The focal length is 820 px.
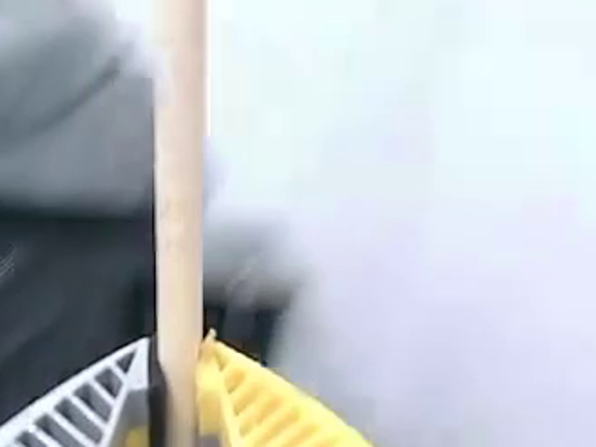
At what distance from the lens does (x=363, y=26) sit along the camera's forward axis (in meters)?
1.678

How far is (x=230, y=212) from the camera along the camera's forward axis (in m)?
1.788

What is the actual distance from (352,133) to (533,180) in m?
0.452

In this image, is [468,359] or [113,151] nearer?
[113,151]

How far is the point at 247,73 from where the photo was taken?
1.752 meters

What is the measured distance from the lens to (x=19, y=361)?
0.777 meters

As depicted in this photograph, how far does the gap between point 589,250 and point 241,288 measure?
2.026 ft

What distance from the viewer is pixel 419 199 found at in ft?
5.247

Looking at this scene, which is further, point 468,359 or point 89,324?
point 468,359

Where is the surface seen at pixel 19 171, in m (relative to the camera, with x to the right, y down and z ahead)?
(-0.275, -0.052, 0.791)

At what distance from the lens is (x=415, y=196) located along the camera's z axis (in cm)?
161.0

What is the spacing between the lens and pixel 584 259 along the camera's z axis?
1.231 meters

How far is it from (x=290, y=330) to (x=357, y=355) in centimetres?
17.2

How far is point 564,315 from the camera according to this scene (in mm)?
1247

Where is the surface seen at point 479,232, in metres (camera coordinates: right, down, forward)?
(0.305, 0.015, 1.442)

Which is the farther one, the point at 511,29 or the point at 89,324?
the point at 511,29

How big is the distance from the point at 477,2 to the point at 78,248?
0.988m

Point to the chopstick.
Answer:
(180, 60)
